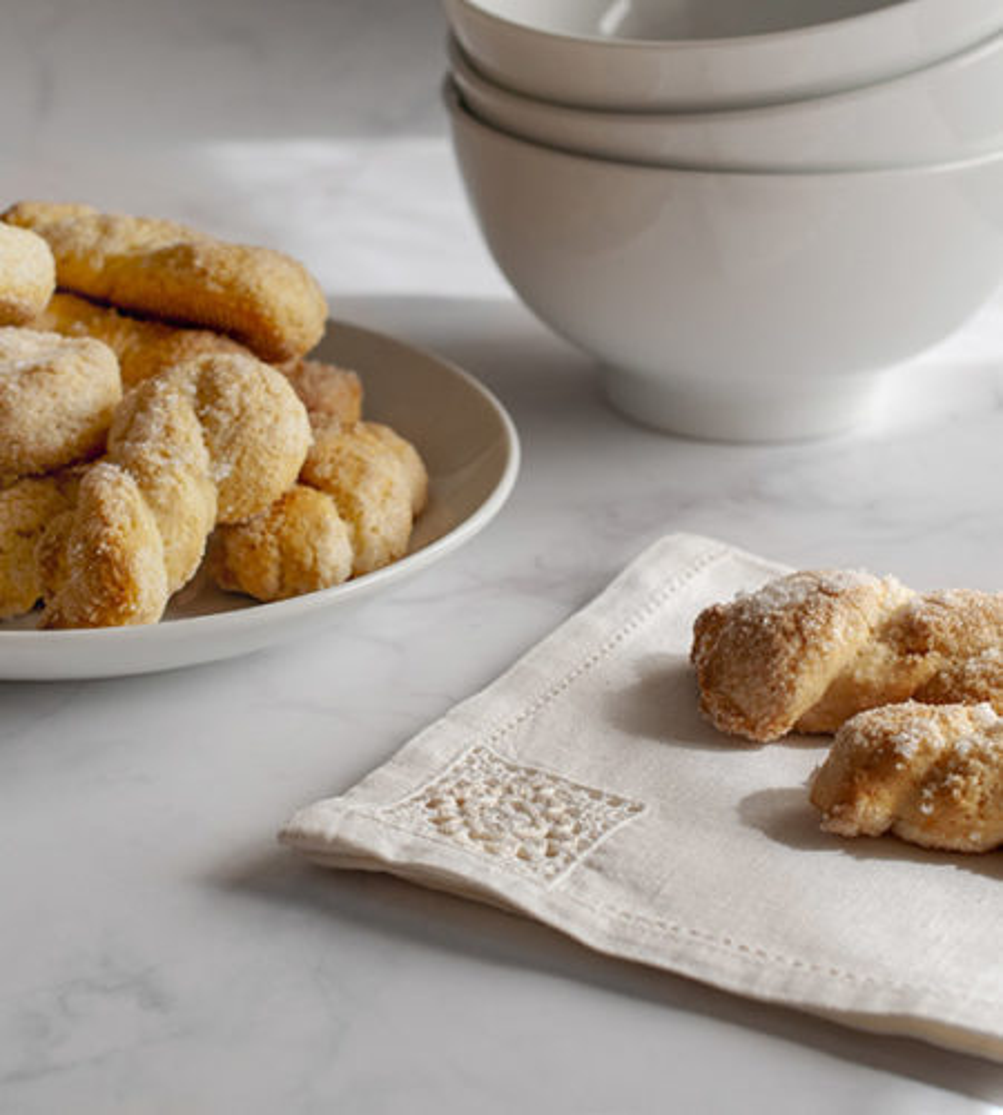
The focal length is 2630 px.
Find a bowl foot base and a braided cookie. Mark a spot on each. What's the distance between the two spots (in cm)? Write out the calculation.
Bowl foot base: pixel (745, 404), depth ~ 67.3 cm
Braided cookie: pixel (181, 275), depth ~ 61.7 cm
Difference across the image ~ 14.0 cm
Depth difference = 67.3 - 61.7 = 5.6 cm
Distance = sqrt(difference across the image**2 + depth difference**2) = sqrt(14.0**2 + 5.6**2) = 15.1 cm
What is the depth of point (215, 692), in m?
0.56
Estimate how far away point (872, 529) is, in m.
0.64
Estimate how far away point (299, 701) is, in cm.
56.0
